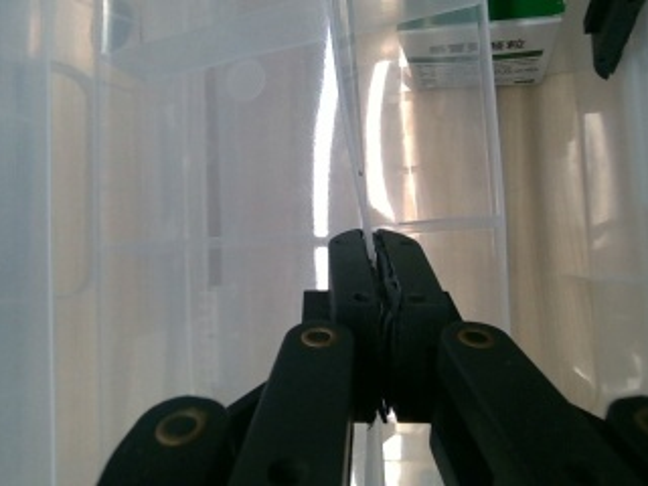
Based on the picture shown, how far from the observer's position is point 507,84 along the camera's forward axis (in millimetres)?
270

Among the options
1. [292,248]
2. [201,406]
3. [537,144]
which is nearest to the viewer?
[201,406]

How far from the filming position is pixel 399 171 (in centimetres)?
29.4

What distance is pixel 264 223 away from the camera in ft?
0.703

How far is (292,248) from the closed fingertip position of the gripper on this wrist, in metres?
0.097

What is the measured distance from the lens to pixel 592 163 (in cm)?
25.4

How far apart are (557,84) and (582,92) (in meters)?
0.014

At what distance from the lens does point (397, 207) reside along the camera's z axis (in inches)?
11.57

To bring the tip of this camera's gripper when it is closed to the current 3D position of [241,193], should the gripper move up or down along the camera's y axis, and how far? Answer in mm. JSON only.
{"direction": "up", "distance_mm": 32}

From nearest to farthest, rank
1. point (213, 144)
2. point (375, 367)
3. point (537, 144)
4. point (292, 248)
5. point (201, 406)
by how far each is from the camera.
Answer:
1. point (201, 406)
2. point (375, 367)
3. point (292, 248)
4. point (213, 144)
5. point (537, 144)

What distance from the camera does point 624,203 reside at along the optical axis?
0.813 ft

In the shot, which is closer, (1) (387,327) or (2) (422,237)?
(1) (387,327)

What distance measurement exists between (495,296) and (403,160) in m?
0.105

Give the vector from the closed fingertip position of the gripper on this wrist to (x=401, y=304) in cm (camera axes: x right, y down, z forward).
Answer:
(0.5, 0.4, -3.1)

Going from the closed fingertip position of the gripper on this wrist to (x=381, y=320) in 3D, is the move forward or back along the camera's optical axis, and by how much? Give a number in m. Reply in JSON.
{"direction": "back", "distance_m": 0.028}

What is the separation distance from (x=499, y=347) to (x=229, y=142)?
0.605 ft

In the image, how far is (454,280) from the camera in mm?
283

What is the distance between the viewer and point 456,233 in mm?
283

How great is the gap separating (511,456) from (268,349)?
16.9cm

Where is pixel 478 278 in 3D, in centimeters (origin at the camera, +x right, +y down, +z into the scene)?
(9.8, 2.2, 27.7)

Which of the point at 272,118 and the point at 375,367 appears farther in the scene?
the point at 272,118

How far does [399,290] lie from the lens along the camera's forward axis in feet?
0.283

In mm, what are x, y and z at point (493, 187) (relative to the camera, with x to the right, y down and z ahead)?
(106, -35, 276)

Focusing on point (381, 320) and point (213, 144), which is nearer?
point (381, 320)

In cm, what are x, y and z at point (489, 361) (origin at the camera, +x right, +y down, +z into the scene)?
(2.5, 1.8, 6.7)

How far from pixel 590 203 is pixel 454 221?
7.7 cm
